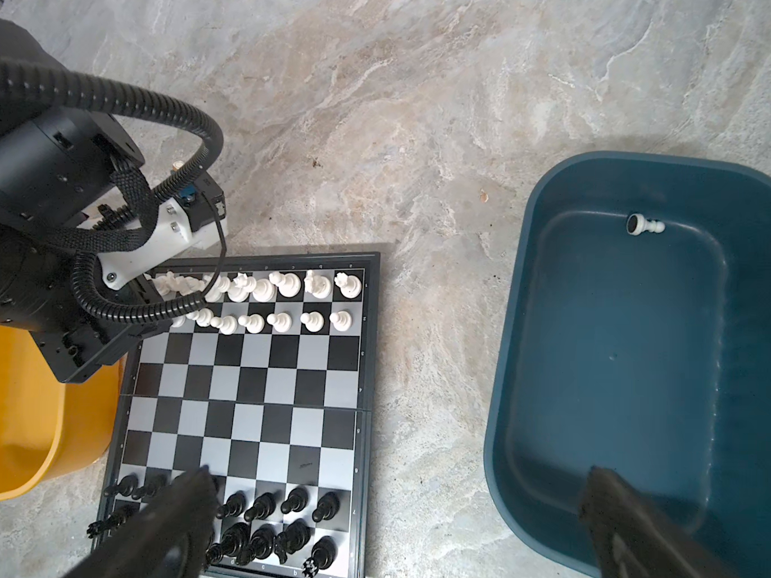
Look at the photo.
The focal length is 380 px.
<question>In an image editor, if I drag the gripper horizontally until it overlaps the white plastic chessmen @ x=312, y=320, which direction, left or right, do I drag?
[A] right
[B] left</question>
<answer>B</answer>
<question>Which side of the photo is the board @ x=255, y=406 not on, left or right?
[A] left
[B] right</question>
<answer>B</answer>
